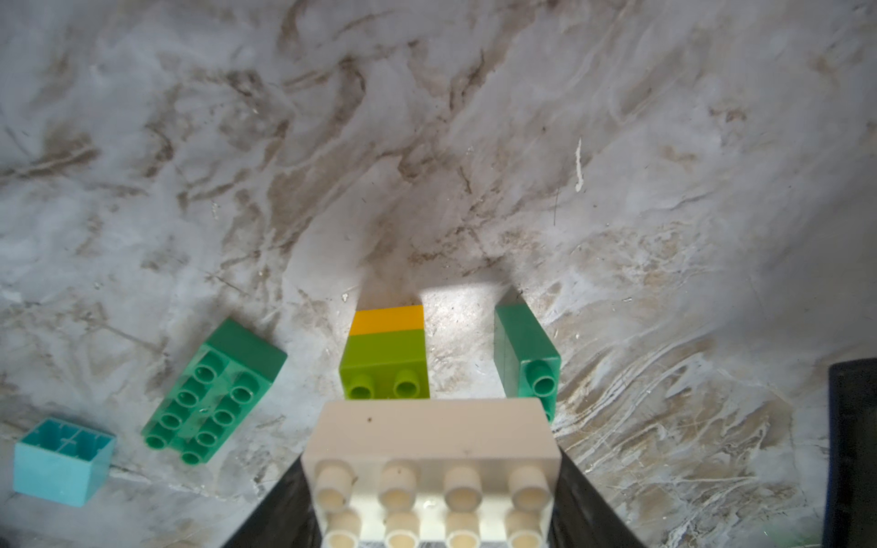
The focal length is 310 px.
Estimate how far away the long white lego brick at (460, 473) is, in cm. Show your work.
True size ≈ 6.2 cm
Edges: (305, 473), (558, 473)
Size in the image = 558 - 305 = 253 px
Depth = focal length × true size / size in the image = 310 × 6.2 / 253 = 7.6 cm
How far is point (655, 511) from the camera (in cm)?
22.2
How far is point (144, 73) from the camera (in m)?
0.102
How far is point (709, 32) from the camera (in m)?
0.107
